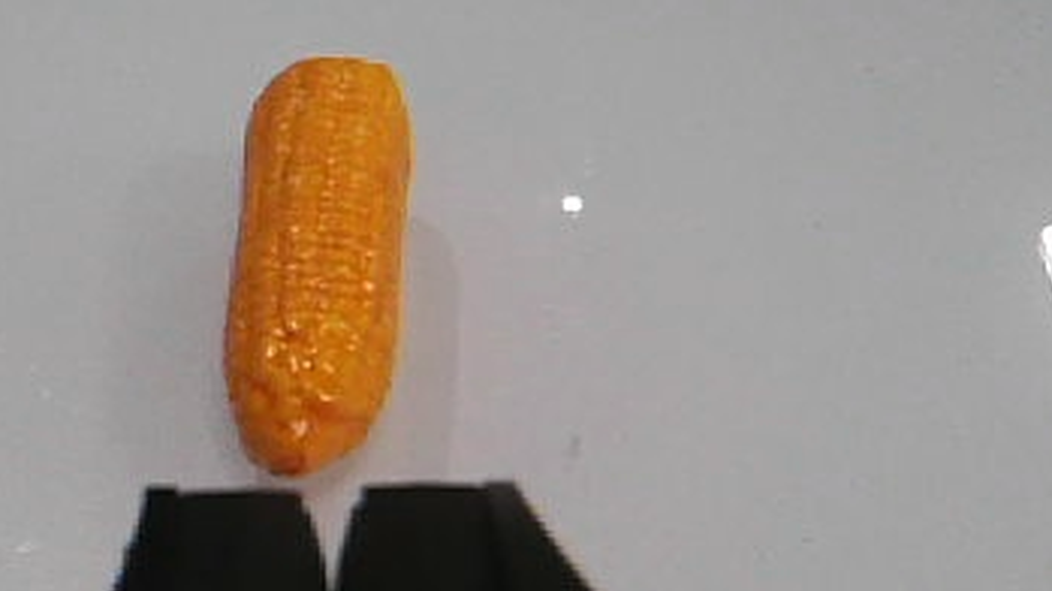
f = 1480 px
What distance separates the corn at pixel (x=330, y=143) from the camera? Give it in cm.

36.0

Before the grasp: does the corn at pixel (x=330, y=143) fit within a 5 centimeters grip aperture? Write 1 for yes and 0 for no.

1

